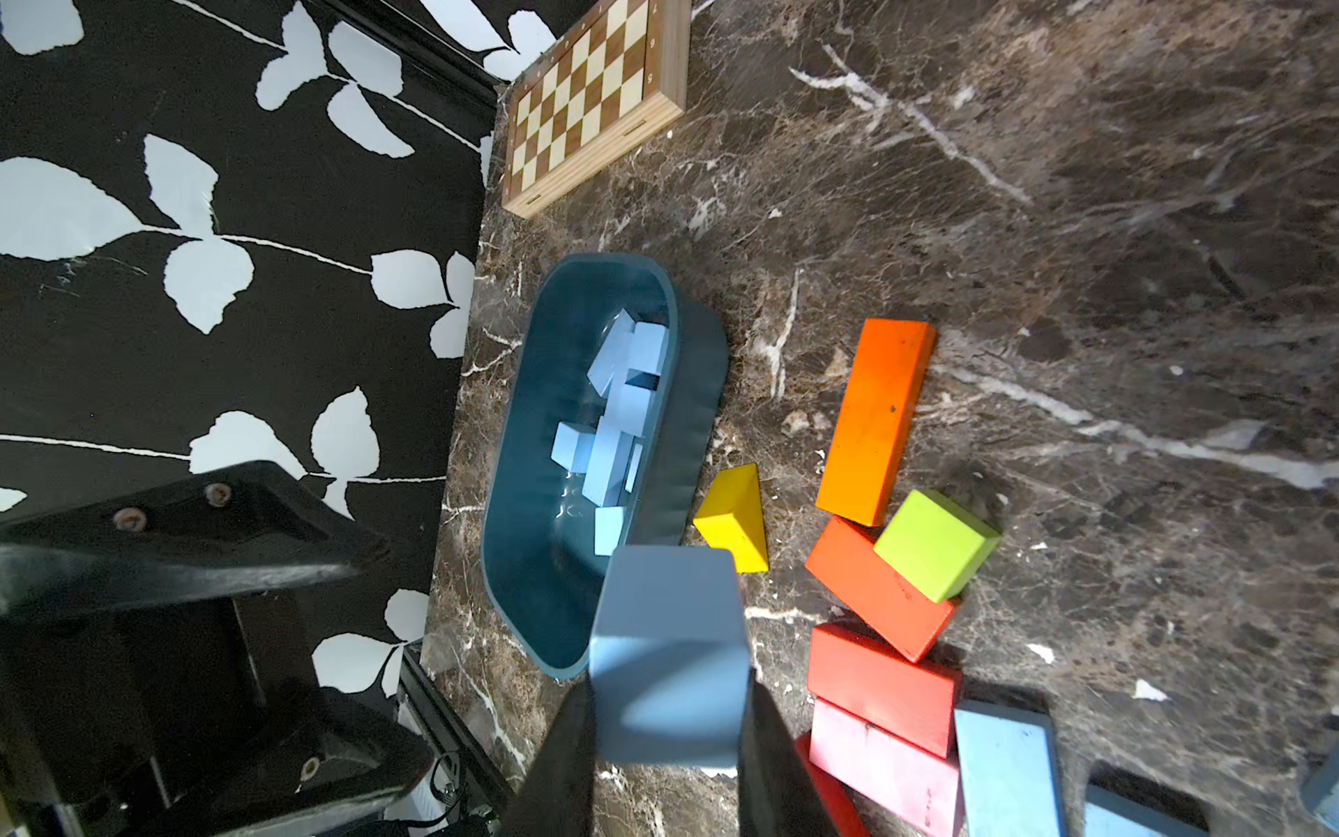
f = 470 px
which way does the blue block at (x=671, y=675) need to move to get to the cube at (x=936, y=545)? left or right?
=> Right.
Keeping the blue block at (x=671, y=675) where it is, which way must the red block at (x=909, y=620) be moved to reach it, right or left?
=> Left.
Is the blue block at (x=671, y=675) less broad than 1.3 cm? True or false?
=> False.
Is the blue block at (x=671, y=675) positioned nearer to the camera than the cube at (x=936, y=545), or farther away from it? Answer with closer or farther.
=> Closer.
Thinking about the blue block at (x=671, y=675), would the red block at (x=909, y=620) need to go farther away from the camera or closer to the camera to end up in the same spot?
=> Closer.
